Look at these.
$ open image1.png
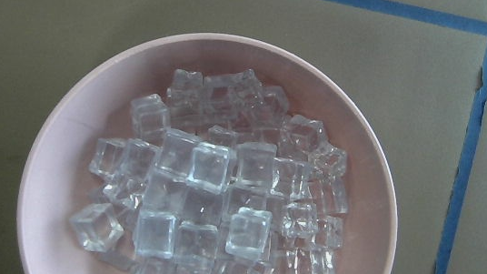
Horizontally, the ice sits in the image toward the left.
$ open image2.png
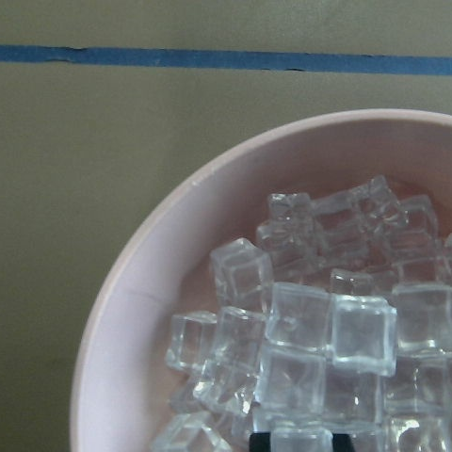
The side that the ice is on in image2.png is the right.
